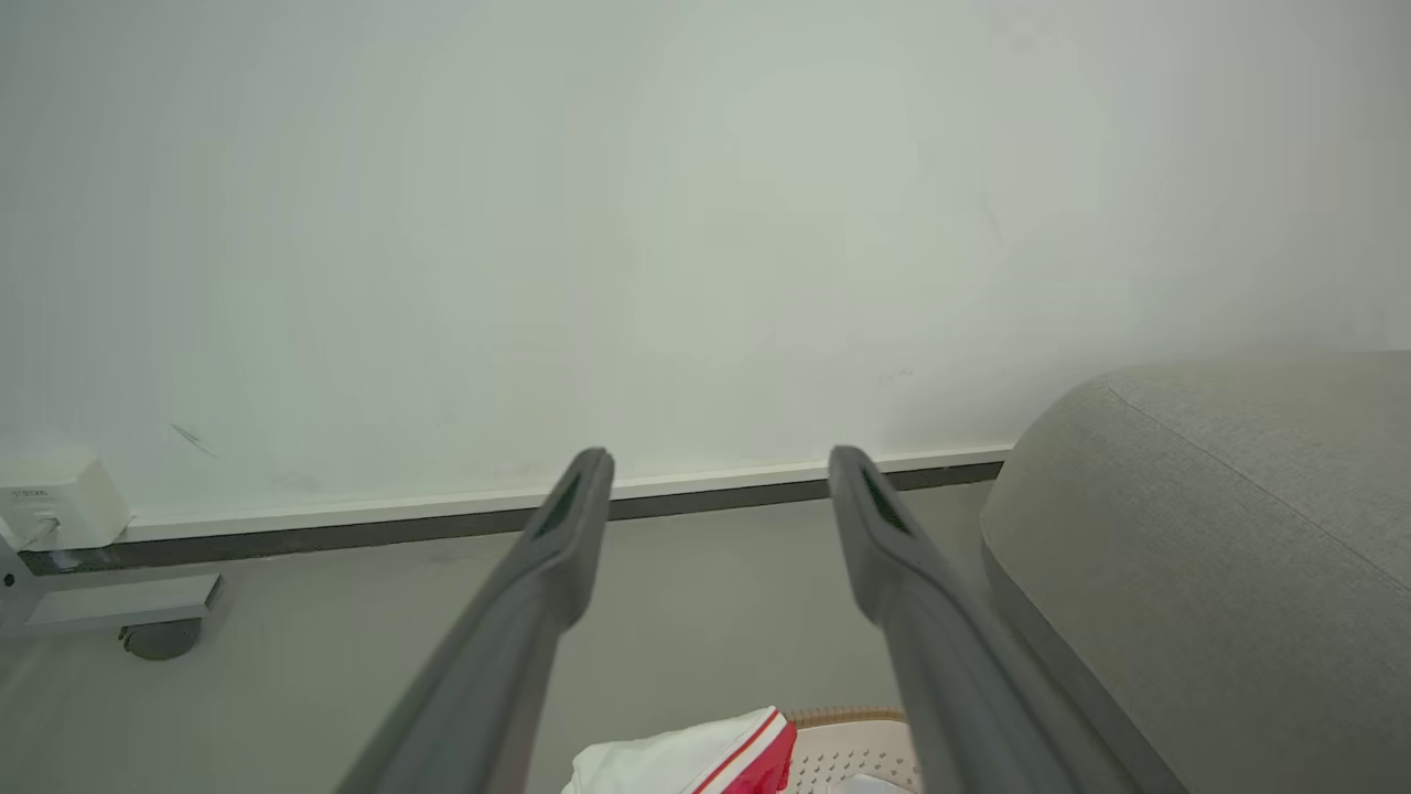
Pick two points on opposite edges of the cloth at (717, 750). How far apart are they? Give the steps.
Real size ≈ 14.5 cm
Opposite edges: (583, 750), (792, 750)
Size in the image = 792 - 583 = 209 px
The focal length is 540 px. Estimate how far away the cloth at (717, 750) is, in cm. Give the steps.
Distance from the camera = focal length · real size / size in the image = 540 · 14.5 / 209 = 37.5 cm
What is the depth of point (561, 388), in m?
0.630
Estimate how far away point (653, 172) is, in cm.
52.7
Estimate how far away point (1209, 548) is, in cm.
39.2
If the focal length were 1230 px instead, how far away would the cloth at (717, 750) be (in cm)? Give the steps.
Distance from the camera = focal length · real size / size in the image = 1230 · 14.5 / 209 = 85.3 cm
